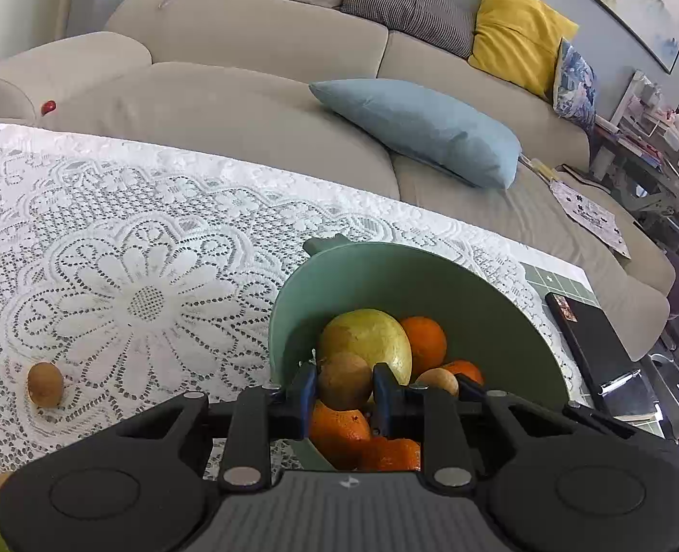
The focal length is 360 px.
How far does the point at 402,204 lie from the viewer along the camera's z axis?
0.510m

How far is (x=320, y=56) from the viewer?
3.239ft

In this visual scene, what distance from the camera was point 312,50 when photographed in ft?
3.200

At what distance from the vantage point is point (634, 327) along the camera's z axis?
29.85 inches

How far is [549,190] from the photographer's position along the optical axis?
0.895 metres

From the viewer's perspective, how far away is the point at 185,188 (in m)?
0.377

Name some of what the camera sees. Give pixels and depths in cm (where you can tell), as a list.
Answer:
- beige sofa [250,91]: 68.9 cm
- small brown round fruit [344,384]: 13.7 cm
- large yellow-green fruit [371,336]: 21.2 cm
- lace tablecloth [130,264]
- black book [592,350]: 37.0 cm
- blue cushion [423,128]: 63.4 cm

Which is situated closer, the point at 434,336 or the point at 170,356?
the point at 170,356

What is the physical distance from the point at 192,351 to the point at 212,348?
1.6cm

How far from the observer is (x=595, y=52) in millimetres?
1055

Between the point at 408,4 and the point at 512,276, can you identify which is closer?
the point at 512,276

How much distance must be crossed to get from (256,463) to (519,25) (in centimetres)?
148.0

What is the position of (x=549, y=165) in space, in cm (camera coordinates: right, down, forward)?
(84.1, -45.0, 121.7)

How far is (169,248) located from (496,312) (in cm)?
28.2

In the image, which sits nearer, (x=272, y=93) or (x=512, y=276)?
(x=512, y=276)

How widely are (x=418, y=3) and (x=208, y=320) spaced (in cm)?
125.2

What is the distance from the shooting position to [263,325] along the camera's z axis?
10.60 inches

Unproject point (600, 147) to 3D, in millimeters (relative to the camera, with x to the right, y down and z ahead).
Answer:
(1174, -594, 1229)
